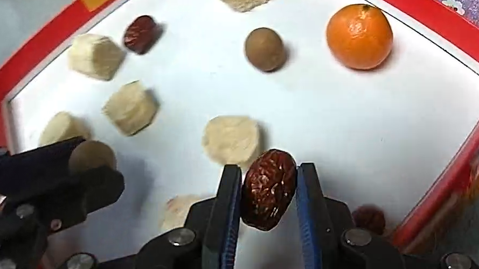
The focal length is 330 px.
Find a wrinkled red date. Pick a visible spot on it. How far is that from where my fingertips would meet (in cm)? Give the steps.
Where the fingertips would meet: pixel (269, 183), depth ≈ 12.9 cm
Wrinkled red date: pixel (269, 192), depth ≈ 11.0 cm
Ahead = object depth - fingertip depth = 11.0 - 12.9 = -1.9 cm
Right of the fingertips ≈ 0.0 cm
Down from the fingertips ≈ -0.2 cm
Total distance = √(ahead² + right² + down²) = √((-1.9)² + 0.0² + (-0.2)²) = 1.9 cm
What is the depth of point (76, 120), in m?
0.176
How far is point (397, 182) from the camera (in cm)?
13.9
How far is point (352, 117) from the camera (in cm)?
16.0
